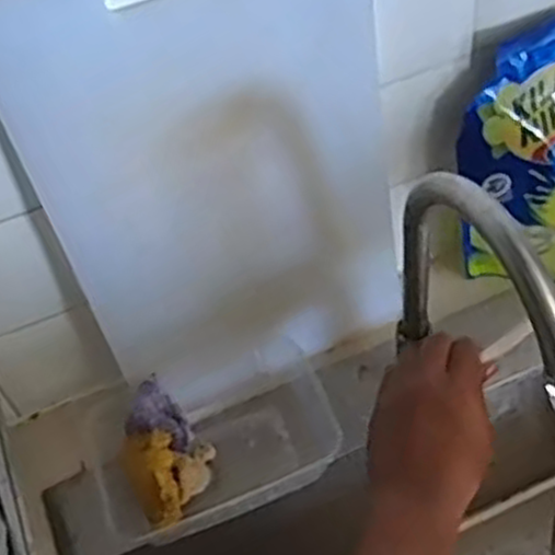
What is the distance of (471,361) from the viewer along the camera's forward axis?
53.3 centimetres

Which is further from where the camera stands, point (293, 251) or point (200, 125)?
point (293, 251)

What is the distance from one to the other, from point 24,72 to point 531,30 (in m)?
0.340

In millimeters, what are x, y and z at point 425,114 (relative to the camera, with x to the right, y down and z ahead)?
(109, -119, 605)

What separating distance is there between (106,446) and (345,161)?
0.883 ft

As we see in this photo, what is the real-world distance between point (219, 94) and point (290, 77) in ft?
0.159

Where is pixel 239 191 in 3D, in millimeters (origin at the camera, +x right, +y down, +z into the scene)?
(-25, -59, 567)

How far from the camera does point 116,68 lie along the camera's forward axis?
18.80 inches

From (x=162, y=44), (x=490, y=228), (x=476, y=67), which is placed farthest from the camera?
(x=476, y=67)

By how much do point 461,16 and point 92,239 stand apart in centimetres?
28.6

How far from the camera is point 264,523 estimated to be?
3.122 ft

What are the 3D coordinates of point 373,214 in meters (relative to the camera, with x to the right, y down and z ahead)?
(0.073, -0.048, 0.625)

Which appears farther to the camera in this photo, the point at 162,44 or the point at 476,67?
the point at 476,67

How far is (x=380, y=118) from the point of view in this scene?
57.0cm

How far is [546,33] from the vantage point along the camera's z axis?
0.579 meters

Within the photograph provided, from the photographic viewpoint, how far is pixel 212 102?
51.0 cm

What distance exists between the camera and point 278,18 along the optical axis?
497 mm

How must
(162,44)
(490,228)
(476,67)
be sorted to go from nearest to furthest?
(490,228) < (162,44) < (476,67)

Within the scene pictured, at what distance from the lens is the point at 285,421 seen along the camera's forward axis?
0.648 m

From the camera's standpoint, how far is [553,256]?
2.218 ft

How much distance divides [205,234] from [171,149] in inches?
3.20

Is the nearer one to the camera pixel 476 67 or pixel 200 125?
pixel 200 125

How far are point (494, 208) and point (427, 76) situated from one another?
8.06 inches
